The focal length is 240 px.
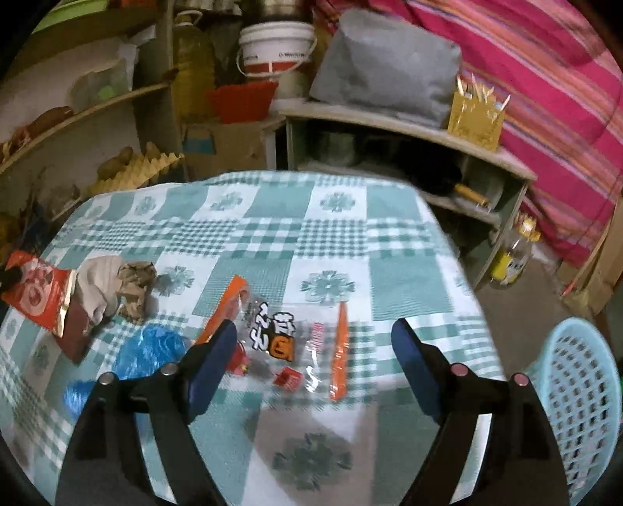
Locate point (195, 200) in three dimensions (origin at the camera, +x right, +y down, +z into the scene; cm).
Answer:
(-18.2, -8.6, 33.5)

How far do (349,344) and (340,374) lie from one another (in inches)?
1.16

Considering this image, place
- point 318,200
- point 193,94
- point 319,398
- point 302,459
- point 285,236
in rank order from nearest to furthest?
point 302,459, point 319,398, point 285,236, point 318,200, point 193,94

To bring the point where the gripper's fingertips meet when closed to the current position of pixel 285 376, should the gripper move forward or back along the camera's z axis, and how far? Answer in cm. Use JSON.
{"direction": "forward", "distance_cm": 2.5}

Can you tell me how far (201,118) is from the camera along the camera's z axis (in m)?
0.720

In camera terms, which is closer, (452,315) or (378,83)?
(452,315)

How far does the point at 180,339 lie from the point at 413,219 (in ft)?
1.004

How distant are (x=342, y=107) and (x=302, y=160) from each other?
230 millimetres

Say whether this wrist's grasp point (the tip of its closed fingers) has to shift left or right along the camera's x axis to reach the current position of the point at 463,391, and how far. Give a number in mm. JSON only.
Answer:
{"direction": "right", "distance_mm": 48}

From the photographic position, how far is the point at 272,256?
0.253 metres

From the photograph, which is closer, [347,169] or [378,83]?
[378,83]

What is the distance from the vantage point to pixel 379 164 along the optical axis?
2.620 ft

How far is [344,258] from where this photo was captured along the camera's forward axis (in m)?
0.252

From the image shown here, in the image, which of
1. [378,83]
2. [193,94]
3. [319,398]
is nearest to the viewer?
[319,398]

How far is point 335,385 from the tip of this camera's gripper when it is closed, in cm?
6.0

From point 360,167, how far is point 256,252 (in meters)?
0.639

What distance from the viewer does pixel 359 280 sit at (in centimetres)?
23.0

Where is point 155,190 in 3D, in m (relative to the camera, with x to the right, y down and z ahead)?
(-0.279, -0.115, 0.348)

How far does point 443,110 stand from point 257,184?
579mm

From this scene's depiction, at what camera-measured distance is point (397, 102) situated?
0.570 m

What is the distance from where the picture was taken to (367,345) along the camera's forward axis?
17.8 cm

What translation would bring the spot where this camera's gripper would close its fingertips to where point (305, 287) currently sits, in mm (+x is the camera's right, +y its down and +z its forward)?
(-8, -6, 94)

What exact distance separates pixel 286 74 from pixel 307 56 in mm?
116

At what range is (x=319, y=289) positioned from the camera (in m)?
0.222

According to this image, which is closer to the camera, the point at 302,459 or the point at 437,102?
the point at 302,459

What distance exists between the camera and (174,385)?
61 millimetres

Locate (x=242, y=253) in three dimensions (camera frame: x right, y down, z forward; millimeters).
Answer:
(-77, -2, 256)
